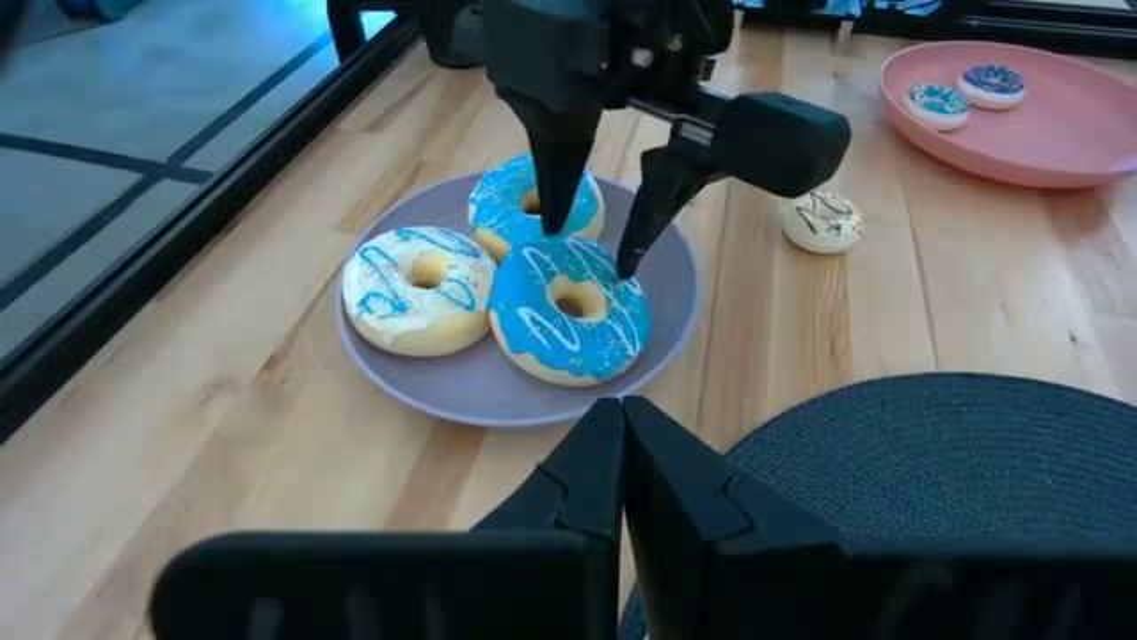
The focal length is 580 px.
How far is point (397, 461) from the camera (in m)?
0.270
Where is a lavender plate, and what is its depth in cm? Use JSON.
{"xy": [468, 388], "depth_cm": 28.8}
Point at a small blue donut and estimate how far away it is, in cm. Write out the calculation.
Location: (574, 345)
Endpoints: (509, 254), (624, 368)
Span in pixels = √((624 − 509)² + (368 − 254)²) = 162 px
Physical span ≈ 8.1 cm
Depth = focal length × physical span ÷ span in pixels = 580 × 8.1 ÷ 162 = 29.0 cm
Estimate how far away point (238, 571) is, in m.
0.035
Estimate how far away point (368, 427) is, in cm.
28.3
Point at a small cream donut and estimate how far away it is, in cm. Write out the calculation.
Location: (416, 283)
Endpoints: (341, 282), (486, 299)
Span in pixels = √((486 − 341)² + (299 − 282)²) = 146 px
Physical span ≈ 7.5 cm
Depth = focal length × physical span ÷ span in pixels = 580 × 7.5 ÷ 146 = 29.8 cm
